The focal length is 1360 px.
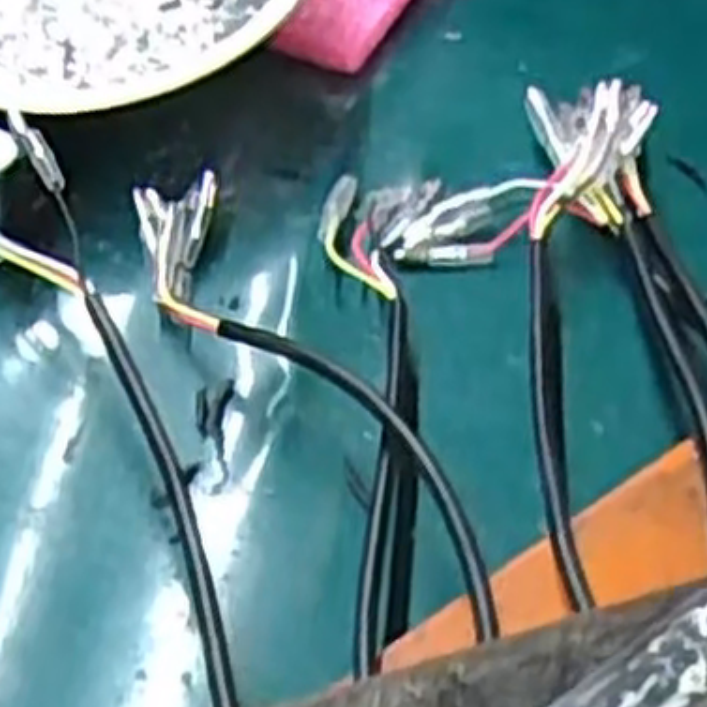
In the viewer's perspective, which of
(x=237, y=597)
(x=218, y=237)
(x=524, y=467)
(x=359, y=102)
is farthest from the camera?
(x=359, y=102)

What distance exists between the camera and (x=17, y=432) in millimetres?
299

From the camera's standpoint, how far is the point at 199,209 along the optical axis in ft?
1.090

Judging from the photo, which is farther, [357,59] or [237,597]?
[357,59]

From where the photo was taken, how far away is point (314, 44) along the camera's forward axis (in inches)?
15.32

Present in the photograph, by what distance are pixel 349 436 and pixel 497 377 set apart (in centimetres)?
4.0

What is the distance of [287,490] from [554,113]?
5.31 inches

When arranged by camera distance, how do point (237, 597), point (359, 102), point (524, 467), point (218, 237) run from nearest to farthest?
point (237, 597)
point (524, 467)
point (218, 237)
point (359, 102)

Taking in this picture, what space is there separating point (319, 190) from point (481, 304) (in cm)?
5.4

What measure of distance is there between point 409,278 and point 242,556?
0.296 feet

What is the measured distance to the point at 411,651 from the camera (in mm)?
254

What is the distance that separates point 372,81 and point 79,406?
13.7cm

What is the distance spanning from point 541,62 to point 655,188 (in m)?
0.059

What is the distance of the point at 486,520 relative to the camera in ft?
0.960

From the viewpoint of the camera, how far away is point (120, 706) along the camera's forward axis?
10.16 inches

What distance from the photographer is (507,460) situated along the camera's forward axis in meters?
0.304

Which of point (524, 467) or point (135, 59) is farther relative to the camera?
point (135, 59)

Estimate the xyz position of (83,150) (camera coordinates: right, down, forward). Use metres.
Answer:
(-0.072, -0.054, 0.357)

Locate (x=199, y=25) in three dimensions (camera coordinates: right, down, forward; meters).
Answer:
(-0.044, -0.094, 0.387)

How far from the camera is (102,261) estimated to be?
33.6cm

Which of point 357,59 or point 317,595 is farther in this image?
point 357,59

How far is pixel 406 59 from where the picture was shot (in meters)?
0.393

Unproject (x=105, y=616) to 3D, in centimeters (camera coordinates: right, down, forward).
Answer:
(-5.0, 5.3, 26.9)
